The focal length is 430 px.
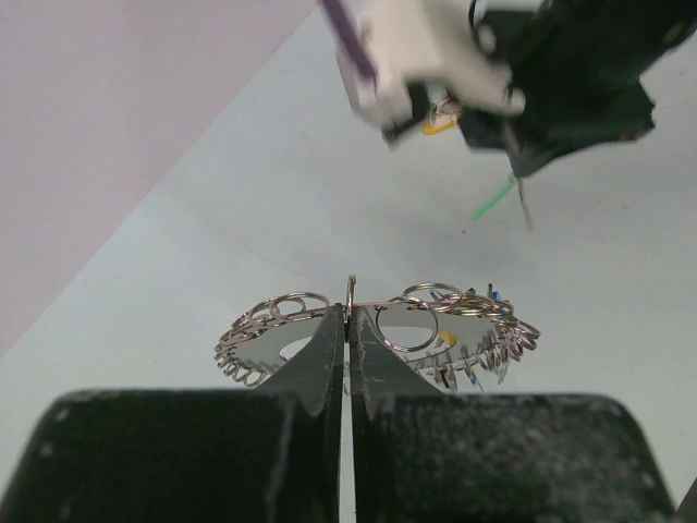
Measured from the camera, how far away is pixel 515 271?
1.287 feet

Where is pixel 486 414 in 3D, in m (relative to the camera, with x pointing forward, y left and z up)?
(0.034, -0.011, -0.012)

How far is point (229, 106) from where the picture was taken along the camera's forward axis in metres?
0.662

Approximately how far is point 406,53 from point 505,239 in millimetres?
272

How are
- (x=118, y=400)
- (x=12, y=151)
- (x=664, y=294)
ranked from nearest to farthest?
(x=118, y=400)
(x=664, y=294)
(x=12, y=151)

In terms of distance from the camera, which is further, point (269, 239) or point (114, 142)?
point (114, 142)

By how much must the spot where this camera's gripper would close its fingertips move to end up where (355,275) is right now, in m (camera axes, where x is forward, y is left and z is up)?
(0.303, -0.005, 0.007)

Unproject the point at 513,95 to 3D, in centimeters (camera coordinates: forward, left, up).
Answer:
(19.8, -7.5, 7.9)

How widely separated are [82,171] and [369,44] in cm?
52.3

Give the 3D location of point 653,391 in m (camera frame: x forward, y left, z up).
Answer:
(0.317, -0.227, -0.096)

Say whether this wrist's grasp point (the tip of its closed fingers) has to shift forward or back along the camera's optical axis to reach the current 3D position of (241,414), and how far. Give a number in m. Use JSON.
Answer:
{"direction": "back", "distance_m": 0.116}

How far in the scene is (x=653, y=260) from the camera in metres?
0.356

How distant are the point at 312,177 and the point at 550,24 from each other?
37.7 cm

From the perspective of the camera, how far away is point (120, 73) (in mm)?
537

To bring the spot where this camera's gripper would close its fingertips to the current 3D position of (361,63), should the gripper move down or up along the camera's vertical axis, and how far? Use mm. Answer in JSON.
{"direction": "up", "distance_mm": 104}

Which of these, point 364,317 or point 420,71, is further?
point 420,71

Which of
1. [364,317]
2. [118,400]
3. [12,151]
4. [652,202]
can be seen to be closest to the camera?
[118,400]

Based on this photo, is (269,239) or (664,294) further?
(269,239)

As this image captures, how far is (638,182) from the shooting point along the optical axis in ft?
1.273

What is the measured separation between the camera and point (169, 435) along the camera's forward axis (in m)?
0.033

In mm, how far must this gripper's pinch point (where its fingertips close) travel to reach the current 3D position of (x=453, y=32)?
138

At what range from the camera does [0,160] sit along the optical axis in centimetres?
49.3

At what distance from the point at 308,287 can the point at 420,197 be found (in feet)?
0.514

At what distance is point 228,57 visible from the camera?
62.7 cm

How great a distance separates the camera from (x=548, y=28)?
0.189 meters

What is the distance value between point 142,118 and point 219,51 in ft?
0.486

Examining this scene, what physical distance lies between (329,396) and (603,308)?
35.1 centimetres
